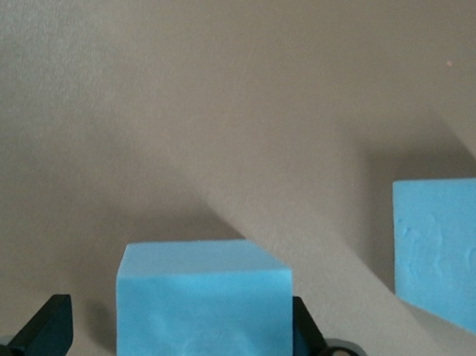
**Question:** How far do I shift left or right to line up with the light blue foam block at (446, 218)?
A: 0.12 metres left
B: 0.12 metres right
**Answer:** B

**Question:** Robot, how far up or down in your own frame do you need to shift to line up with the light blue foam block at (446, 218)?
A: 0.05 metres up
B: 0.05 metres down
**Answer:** A

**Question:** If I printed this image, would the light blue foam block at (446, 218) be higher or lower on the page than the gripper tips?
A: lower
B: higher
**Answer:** B

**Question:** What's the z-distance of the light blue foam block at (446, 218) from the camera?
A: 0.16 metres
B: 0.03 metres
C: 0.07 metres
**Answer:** A

